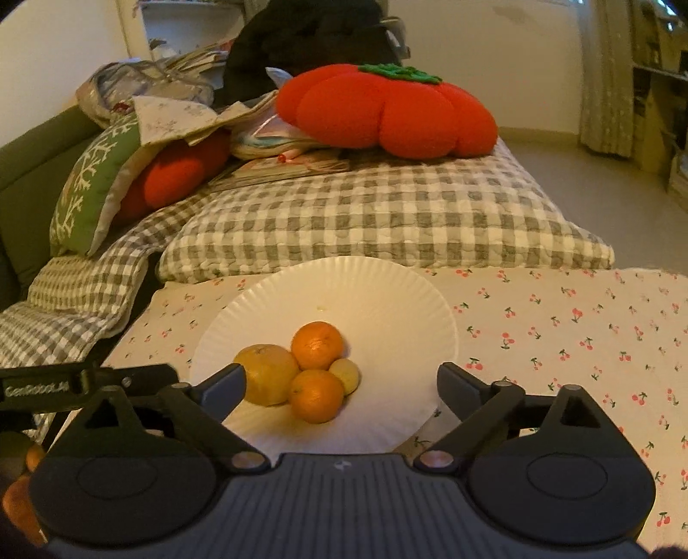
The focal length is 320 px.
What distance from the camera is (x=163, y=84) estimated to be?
77.0 cm

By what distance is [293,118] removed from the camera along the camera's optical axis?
431 mm

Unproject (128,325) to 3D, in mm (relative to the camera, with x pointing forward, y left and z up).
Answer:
(385, 307, -48)

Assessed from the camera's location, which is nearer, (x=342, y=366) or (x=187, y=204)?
(x=342, y=366)

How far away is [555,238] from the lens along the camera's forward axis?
0.291 m

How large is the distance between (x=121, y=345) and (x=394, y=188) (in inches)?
16.07

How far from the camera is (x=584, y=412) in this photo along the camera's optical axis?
2.59 inches

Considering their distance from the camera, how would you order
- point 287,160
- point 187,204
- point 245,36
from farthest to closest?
point 245,36
point 187,204
point 287,160

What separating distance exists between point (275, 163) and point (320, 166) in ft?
0.371

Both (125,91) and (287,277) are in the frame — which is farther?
(125,91)

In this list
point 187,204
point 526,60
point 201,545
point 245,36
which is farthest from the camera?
point 526,60

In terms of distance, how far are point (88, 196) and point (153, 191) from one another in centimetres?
13.6

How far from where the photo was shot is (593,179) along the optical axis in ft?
4.069

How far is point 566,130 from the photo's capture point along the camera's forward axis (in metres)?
1.572

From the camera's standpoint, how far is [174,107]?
1.598 ft

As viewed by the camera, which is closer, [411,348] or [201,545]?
[201,545]

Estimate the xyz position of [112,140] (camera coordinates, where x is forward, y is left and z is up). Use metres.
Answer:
(0.422, 0.418, 0.276)

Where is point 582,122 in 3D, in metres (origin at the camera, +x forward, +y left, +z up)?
(1.427, -1.587, 1.118)

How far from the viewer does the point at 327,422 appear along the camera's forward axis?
0.208 m

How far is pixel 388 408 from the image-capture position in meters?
0.199

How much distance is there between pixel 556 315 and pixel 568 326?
0.017m

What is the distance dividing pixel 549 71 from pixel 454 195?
81.25 inches

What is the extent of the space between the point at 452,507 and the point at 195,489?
0.044 metres
